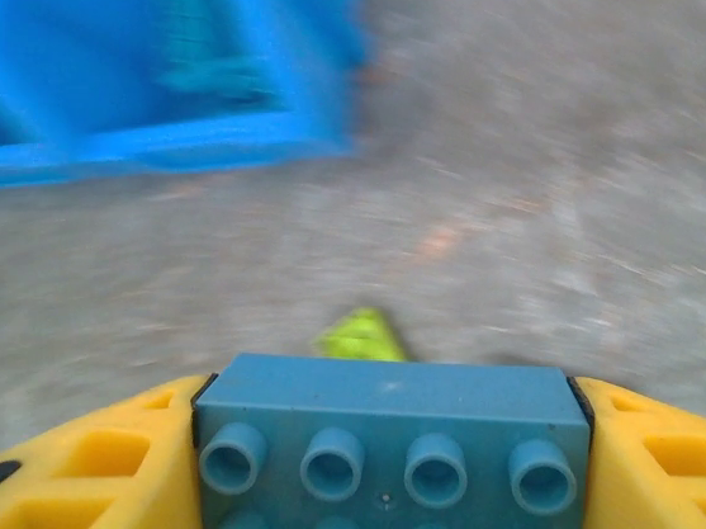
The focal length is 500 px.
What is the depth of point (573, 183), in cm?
22.9
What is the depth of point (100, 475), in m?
0.065
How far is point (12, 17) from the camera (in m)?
0.227
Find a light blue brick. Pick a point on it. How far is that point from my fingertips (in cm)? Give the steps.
Where the fingertips would meet: at (400, 406), depth ≈ 9.3 cm
Light blue brick: at (312, 443), depth ≈ 7.2 cm
Forward = object depth - fingertip depth = 7.2 - 9.3 = -2.1 cm
Right of the fingertips ≈ -1.3 cm
Down from the fingertips ≈ -0.2 cm
Straight-line distance = sqrt(forward^2 + right^2 + down^2) = sqrt((-2.1)^2 + (-1.3)^2 + (-0.2)^2) = 2.5 cm
